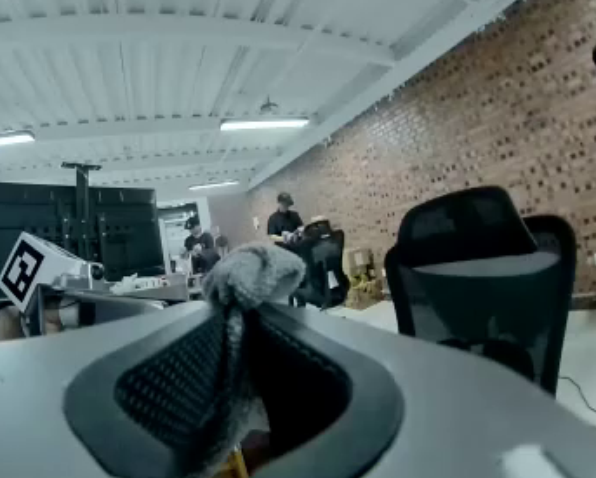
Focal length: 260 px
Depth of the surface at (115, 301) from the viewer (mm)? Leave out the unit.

208

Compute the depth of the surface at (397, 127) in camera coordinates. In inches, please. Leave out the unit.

110

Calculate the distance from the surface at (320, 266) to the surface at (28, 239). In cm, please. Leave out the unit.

239

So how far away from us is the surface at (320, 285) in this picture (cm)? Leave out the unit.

253

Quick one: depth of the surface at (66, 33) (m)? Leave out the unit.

0.96

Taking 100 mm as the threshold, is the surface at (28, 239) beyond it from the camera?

yep

